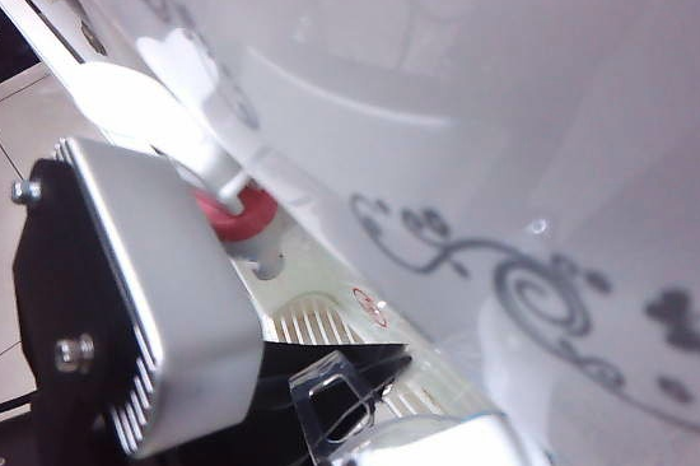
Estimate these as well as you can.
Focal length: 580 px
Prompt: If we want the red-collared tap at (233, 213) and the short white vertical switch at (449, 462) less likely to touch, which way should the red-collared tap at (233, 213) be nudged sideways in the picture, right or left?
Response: Left

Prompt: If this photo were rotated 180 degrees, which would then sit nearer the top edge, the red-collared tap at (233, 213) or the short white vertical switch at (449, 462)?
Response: The short white vertical switch

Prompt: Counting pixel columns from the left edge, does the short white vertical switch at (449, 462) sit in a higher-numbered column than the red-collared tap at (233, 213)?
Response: Yes

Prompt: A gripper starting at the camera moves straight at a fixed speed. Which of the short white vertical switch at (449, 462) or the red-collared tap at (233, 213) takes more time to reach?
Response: The red-collared tap

